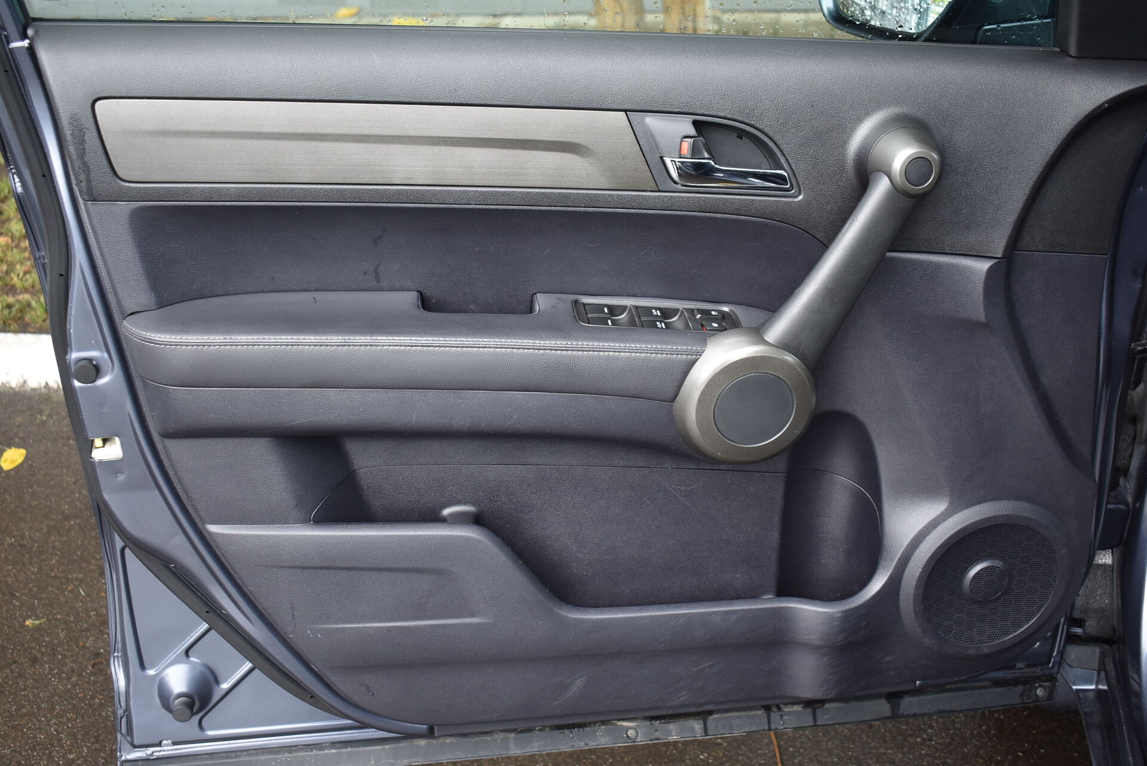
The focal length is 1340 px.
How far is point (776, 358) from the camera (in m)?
1.234
